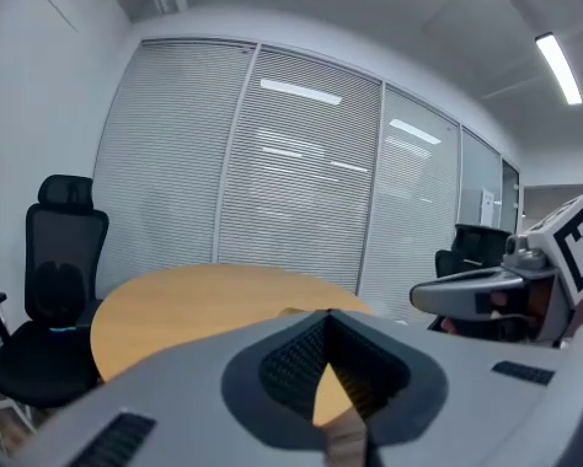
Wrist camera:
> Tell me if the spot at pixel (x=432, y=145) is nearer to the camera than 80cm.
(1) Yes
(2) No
2
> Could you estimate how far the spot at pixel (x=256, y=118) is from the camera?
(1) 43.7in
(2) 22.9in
1
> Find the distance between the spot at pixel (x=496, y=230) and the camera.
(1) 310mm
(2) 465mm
2
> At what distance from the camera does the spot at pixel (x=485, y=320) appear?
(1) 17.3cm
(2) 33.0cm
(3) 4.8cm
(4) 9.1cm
4
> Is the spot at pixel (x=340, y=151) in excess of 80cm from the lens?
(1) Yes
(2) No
1
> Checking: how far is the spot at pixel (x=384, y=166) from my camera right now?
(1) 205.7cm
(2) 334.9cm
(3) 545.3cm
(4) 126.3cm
4
